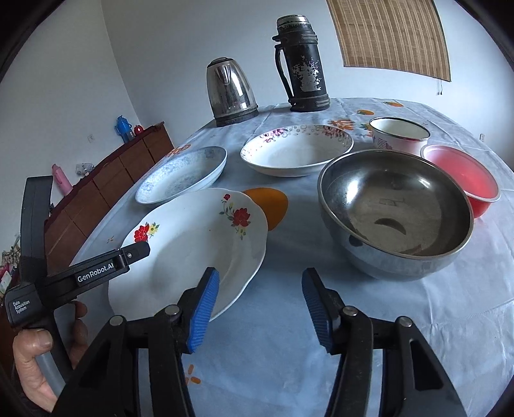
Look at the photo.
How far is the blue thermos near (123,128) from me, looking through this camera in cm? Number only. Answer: 184.6
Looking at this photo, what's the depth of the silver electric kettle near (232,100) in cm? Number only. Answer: 56.4
